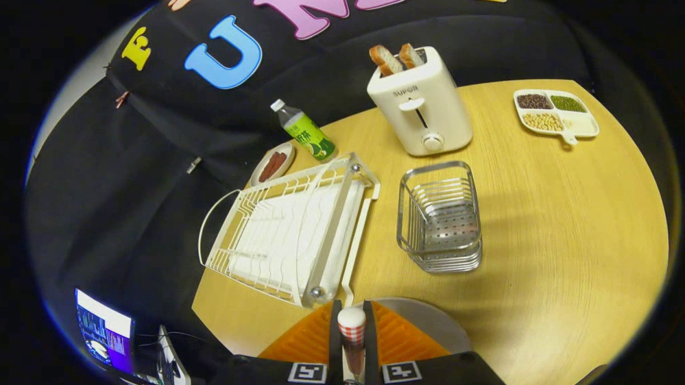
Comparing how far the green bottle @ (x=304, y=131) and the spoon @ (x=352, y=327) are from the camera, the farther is the green bottle.
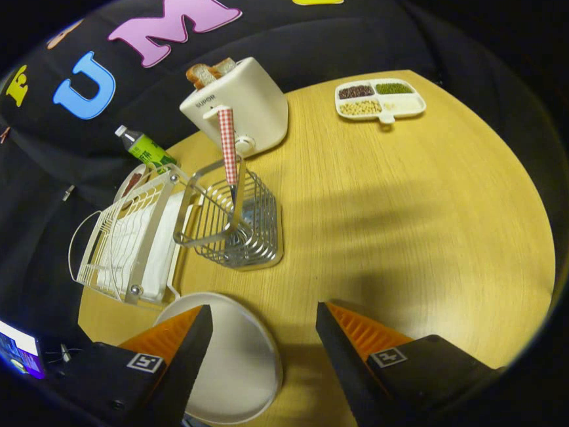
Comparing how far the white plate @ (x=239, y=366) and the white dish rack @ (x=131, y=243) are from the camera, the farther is the white dish rack.
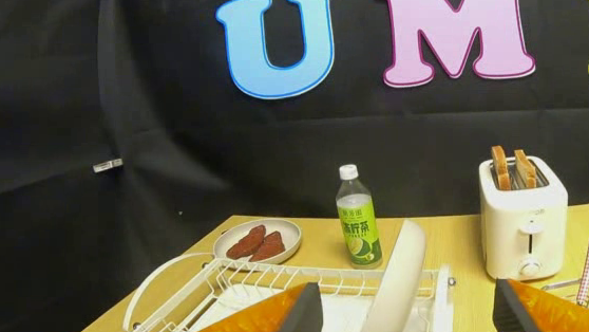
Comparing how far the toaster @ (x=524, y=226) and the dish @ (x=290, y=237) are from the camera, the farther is the dish.
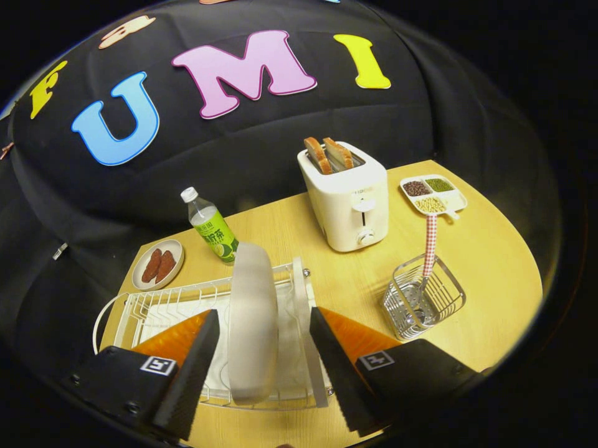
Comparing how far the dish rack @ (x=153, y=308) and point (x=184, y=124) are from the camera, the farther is point (x=184, y=124).
